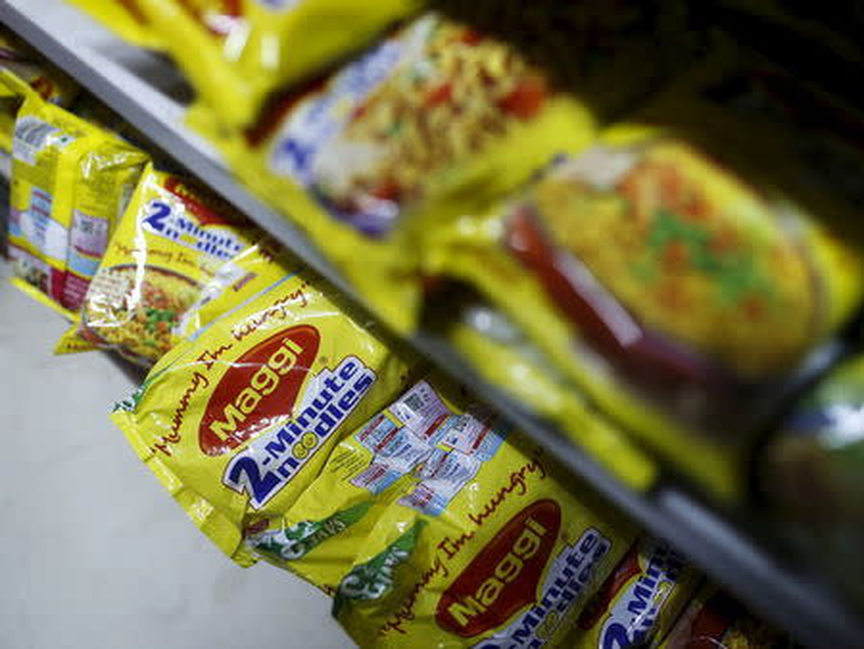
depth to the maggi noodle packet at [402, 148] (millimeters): 381
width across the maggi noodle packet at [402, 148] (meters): 0.11
